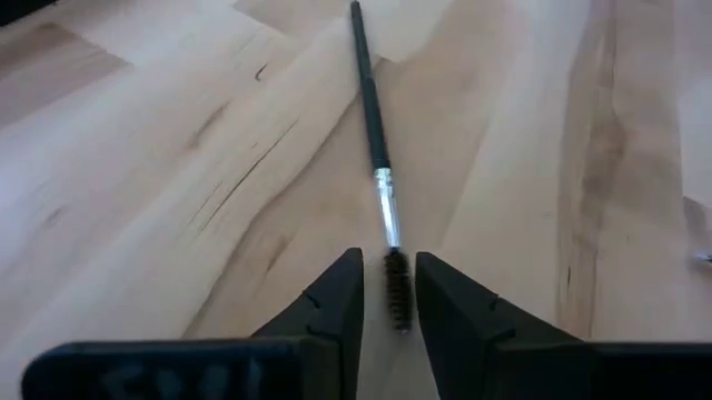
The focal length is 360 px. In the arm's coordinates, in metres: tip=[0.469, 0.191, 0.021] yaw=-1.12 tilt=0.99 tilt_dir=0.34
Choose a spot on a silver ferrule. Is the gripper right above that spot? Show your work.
Silver ferrule: pixel (384, 179)
Going straight down, the gripper lands at: (392, 266)
Gap right in the picture ~ -0.001 m
Gap up in the picture ~ 0.032 m
Picture right, in the arm's axes = (cos(yaw), sin(yaw)) = (cos(-1.12), sin(-1.12)) = (0.436, -0.900)
Picture up, in the arm's axes = (-sin(yaw), cos(yaw)) = (0.900, 0.436)
Move = gap right * picture right + gap up * picture up = -0.001 * (0.436, -0.900) + 0.032 * (0.900, 0.436) = (0.028, 0.015) m
Target = tip + move = (0.469, 0.191) + (0.028, 0.015) = (0.497, 0.206) m
Distance to move = sqrt(0.028**2 + 0.015**2) = 0.032 m
Lined up (within 0.02 m)? 0.032 >= 0.02, so no
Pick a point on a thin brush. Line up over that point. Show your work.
Thin brush: pixel (398, 293)
Going straight down, the gripper lands at: (392, 266)
Gap right in the picture ~ 0.001 m
Gap up in the picture ~ -0.008 m
Picture right, in the arm's axes = (cos(yaw), sin(yaw)) = (cos(-1.12), sin(-1.12)) = (0.436, -0.900)
Picture up, in the arm's axes = (-sin(yaw), cos(yaw)) = (0.900, 0.436)
Move = gap right * picture right + gap up * picture up = 0.001 * (0.436, -0.900) + (-0.008) * (0.900, 0.436) = (-0.007, -0.004) m
Target = tip + move = (0.469, 0.191) + (-0.007, -0.004) = (0.462, 0.187) m
Distance to move = sqrt((-0.007)**2 + (-0.004)**2) = 0.008 m
Lined up to begin with (within 0.02 m)? 0.008 < 0.02, so yes
